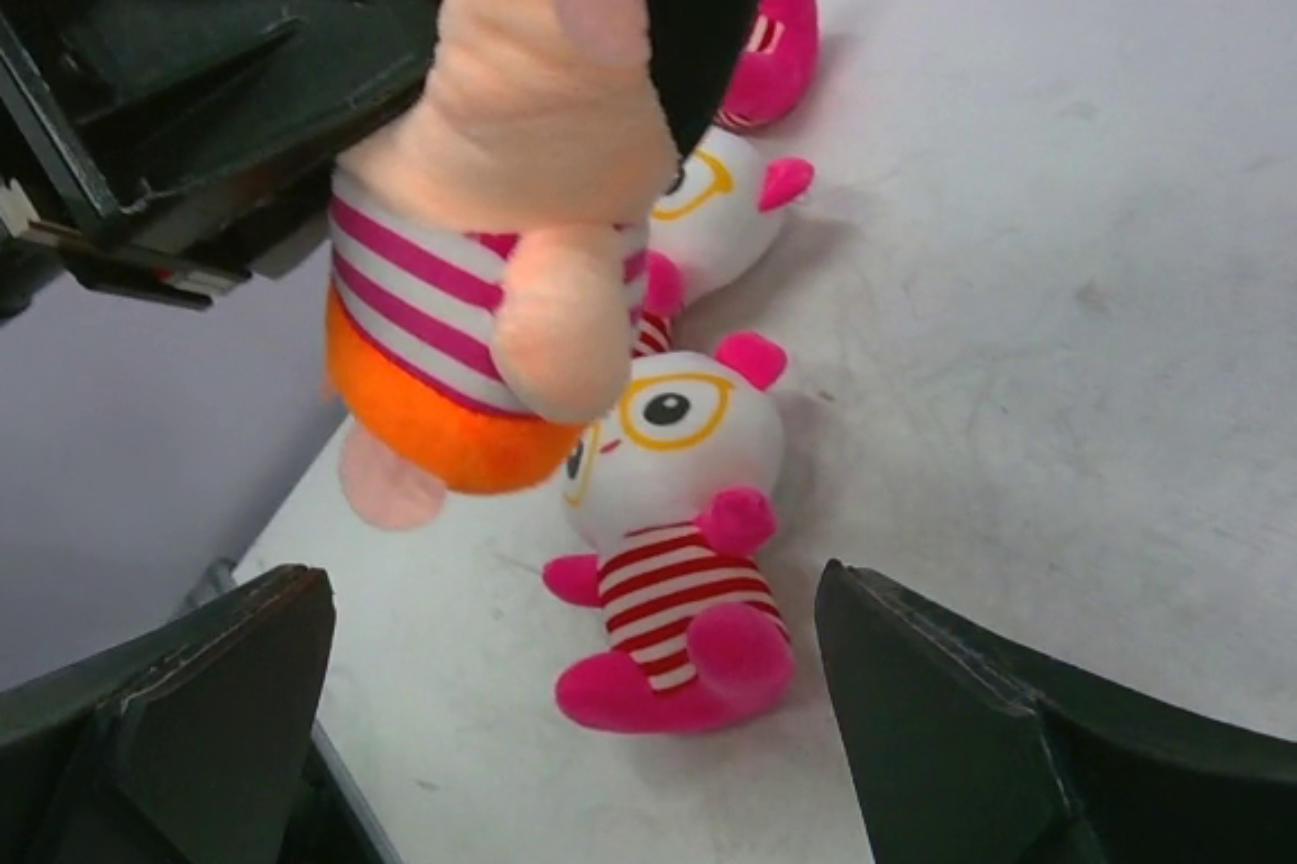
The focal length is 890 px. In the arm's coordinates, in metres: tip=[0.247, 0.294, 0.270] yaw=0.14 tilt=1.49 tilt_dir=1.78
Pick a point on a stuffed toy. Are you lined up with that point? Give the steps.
Stuffed toy: at (591, 39)
Spot straight below the gripper: (994, 837)
Error right in the picture ≈ 0.036 m (as if seen from straight overhead; perspective puts the point's pixel left of the landing spot)
Error up in the picture ≈ 0.071 m
Picture right, in the arm's axes = (cos(yaw), sin(yaw)) = (cos(0.14), sin(0.14)) = (0.990, 0.140)
Picture up, in the arm's axes = (-sin(yaw), cos(yaw)) = (-0.140, 0.990)
Move = error right · picture right + error up · picture up = 0.036 · (0.990, 0.140) + 0.071 · (-0.140, 0.990) = (0.026, 0.075) m
New position = tip + move = (0.247, 0.294) + (0.026, 0.075) = (0.273, 0.369) m
Distance to move = √(0.026² + 0.075²) = 0.079 m
Lined up (within 0.02 m)? 0.079 ≥ 0.02, so no
